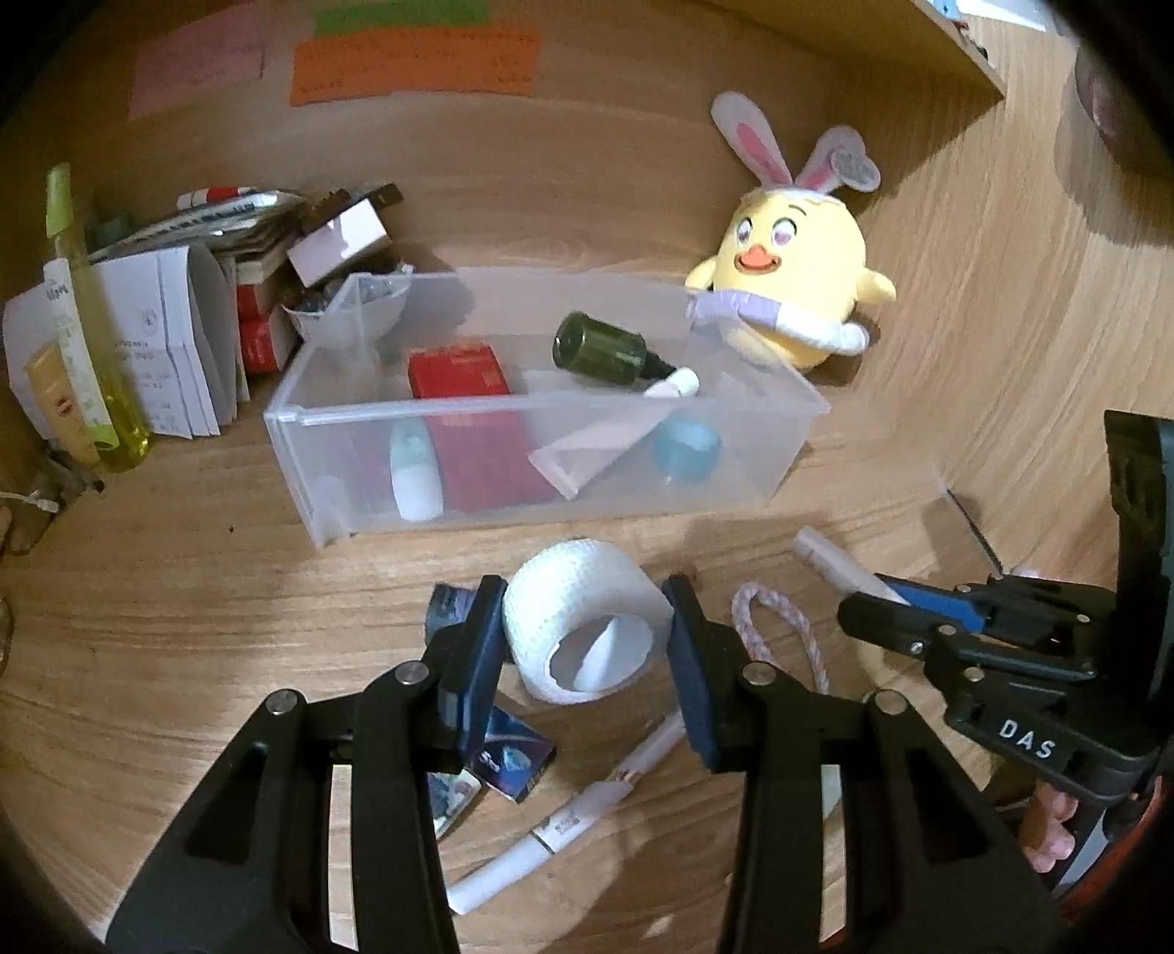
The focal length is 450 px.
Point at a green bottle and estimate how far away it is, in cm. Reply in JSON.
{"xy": [602, 349], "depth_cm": 28.9}
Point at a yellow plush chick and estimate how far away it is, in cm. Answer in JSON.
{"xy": [797, 287], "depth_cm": 31.5}
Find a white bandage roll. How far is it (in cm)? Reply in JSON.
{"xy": [580, 613], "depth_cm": 9.7}
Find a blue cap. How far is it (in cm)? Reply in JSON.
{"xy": [687, 448], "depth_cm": 20.4}
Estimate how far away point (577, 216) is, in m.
0.369
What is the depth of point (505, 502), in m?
0.205
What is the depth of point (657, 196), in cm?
37.3
